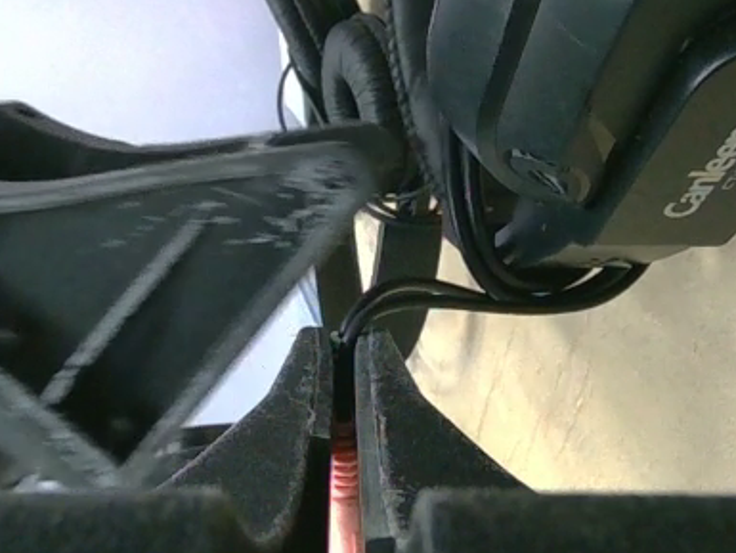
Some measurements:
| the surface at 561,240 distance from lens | 5.2 inches. |
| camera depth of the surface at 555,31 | 3.8 inches. |
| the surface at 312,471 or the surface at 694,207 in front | The surface at 312,471. |
